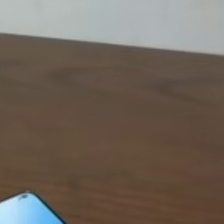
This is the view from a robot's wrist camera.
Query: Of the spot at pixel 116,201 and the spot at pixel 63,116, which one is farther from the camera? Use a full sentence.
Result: Comparing the spot at pixel 116,201 and the spot at pixel 63,116, the more distant object is the spot at pixel 63,116.
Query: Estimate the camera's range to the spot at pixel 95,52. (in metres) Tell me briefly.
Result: The spot at pixel 95,52 sits 0.599 metres from the camera.
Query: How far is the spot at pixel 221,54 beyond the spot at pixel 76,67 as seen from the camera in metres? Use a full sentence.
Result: Along the viewing axis, the spot at pixel 221,54 lies beyond the spot at pixel 76,67 by 0.110 metres.
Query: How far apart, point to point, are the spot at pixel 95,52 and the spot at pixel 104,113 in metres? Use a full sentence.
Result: In the real scene, the spot at pixel 95,52 and the spot at pixel 104,113 are separated by 0.136 metres, point to point.
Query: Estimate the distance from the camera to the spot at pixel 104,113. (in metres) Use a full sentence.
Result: The spot at pixel 104,113 is at a depth of 0.484 metres.
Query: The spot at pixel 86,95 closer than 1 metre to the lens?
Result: yes
